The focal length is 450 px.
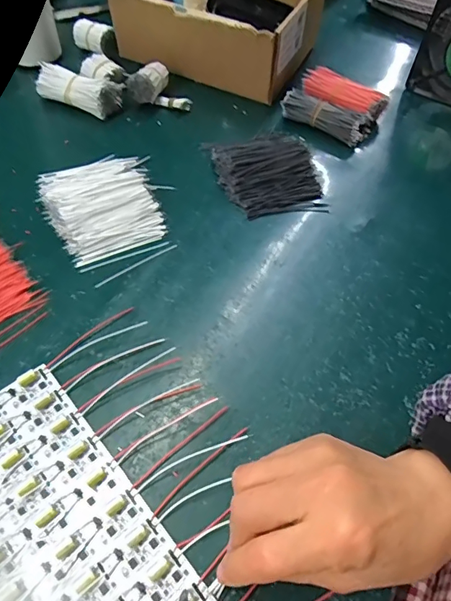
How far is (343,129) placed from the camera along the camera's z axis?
48.2cm

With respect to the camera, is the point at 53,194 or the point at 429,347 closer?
the point at 429,347

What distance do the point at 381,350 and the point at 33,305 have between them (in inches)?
11.04

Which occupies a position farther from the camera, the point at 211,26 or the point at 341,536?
the point at 211,26

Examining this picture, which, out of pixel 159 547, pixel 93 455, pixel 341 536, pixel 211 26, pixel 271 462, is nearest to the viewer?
pixel 341 536

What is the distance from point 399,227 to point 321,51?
0.315 meters

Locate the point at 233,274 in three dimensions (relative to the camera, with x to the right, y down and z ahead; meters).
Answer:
(0.007, -0.023, 0.393)

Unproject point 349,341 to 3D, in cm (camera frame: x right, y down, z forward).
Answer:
(9.8, 3.3, 35.6)

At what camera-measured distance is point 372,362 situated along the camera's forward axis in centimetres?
34.5

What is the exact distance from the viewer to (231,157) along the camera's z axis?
0.443 meters

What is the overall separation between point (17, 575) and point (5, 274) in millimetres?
221

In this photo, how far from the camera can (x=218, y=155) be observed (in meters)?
0.453

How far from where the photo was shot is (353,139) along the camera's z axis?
1.586 ft

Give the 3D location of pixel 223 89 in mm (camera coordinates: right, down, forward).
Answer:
(-3, -253, 537)

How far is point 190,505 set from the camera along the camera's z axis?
28.4 centimetres

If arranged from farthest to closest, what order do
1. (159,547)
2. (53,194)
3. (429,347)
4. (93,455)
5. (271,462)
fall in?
(53,194)
(429,347)
(93,455)
(159,547)
(271,462)

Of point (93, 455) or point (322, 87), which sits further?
point (322, 87)

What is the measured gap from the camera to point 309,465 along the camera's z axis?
23.3 cm

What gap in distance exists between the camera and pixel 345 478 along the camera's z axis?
22.2 cm

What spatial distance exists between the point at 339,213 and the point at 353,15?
1.325 feet

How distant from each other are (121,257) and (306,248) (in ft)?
0.548

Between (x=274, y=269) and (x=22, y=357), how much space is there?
0.216 metres

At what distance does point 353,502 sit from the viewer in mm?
211
